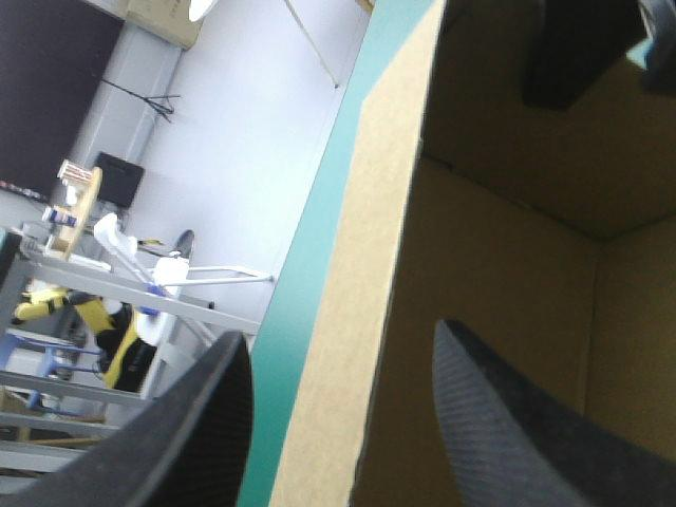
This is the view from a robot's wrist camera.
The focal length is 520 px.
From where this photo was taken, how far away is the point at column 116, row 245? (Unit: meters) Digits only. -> 2.411
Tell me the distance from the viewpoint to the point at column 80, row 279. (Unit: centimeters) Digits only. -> 172.7
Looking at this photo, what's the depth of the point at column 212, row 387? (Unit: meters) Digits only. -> 0.091
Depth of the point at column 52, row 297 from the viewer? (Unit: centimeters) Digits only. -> 323.5
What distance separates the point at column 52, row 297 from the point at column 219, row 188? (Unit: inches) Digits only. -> 51.9
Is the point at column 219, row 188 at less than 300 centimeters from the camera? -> No.
